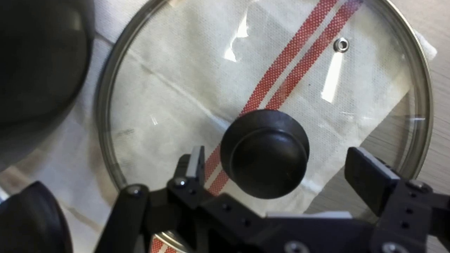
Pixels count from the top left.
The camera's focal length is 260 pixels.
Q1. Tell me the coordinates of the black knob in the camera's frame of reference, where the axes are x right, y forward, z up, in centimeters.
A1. (2.4, 15.6, -1.2)

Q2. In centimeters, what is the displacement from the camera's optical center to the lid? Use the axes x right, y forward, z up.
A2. (6.8, 18.9, 4.9)

